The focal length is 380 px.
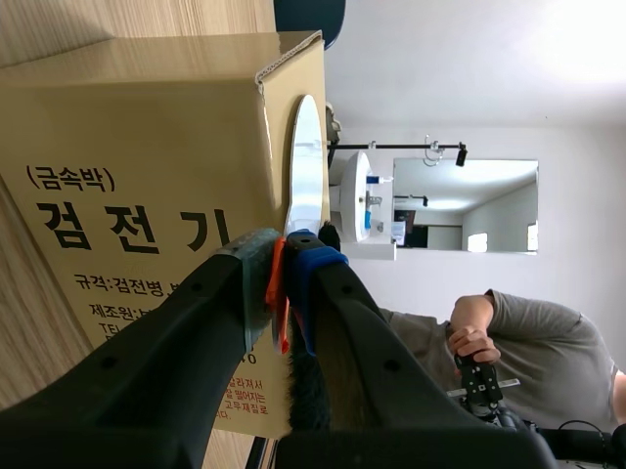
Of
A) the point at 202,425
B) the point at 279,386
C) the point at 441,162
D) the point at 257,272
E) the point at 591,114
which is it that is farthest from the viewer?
the point at 441,162

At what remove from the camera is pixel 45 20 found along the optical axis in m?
0.156

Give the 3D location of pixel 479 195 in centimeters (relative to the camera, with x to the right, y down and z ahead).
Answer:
(114.4, -25.7, 271.0)

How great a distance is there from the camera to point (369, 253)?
91.94 inches

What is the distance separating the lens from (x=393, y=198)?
8.782 feet

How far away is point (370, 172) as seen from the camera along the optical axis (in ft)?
7.949

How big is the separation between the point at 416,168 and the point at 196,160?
2.555m

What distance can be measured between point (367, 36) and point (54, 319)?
5.409 feet

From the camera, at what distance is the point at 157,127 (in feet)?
0.350

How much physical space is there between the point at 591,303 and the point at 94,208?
8.712 feet

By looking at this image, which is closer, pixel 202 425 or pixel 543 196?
pixel 202 425

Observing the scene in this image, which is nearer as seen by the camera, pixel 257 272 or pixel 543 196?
pixel 257 272

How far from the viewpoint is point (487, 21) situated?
1.399 meters

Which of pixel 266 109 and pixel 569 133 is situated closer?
pixel 266 109

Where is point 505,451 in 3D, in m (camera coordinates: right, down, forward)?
(0.021, 0.025, 0.043)

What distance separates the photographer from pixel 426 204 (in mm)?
2772

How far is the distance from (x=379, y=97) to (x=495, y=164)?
0.872 m

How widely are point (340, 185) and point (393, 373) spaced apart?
7.326ft

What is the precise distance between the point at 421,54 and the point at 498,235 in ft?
4.845

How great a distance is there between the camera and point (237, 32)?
1.094 ft

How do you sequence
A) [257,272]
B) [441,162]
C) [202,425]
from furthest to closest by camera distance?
[441,162], [257,272], [202,425]

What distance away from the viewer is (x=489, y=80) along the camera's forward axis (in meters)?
1.805

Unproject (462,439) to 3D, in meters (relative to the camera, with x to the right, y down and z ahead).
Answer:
(0.017, 0.025, 0.045)
